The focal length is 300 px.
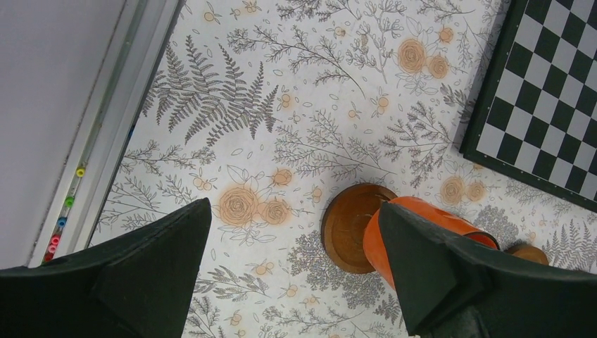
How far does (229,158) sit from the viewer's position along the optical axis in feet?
1.019

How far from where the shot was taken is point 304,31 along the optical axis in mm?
315

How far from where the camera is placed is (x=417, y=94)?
1.198 ft

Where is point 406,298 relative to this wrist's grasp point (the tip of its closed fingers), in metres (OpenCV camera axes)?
(0.043, 0.030, -0.033)

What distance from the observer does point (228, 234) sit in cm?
32.0

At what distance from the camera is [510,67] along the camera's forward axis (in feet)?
1.234

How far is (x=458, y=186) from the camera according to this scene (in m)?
0.403

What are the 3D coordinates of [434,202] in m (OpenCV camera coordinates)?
(0.176, 0.040, 0.394)

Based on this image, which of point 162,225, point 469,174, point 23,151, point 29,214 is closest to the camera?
point 162,225

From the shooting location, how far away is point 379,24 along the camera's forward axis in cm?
33.9

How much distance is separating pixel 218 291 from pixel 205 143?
0.525ft

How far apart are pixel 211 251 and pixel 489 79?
1.271 ft

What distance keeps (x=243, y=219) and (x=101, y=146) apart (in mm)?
163

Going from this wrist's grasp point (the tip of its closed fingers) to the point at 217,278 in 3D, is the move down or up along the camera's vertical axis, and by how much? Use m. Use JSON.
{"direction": "down", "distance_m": 0.095}

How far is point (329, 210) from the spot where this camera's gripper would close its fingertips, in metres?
0.200

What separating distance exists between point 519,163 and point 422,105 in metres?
0.163

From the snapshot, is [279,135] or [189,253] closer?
[189,253]

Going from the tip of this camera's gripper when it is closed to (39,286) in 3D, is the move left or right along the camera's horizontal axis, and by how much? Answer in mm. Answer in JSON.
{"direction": "left", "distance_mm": 42}

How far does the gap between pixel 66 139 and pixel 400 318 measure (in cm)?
44.9

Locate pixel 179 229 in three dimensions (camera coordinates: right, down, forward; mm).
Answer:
(-44, 21, 110)

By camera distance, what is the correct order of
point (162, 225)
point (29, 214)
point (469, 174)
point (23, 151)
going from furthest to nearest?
1. point (469, 174)
2. point (29, 214)
3. point (23, 151)
4. point (162, 225)

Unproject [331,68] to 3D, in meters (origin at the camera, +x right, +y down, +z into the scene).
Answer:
(0.034, -0.113, 0.329)

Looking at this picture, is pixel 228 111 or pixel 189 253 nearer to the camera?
pixel 189 253

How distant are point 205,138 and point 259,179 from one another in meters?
0.069

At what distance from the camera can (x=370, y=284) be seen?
0.382 meters

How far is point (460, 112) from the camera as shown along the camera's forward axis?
15.23 inches

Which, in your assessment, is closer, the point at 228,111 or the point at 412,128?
the point at 228,111
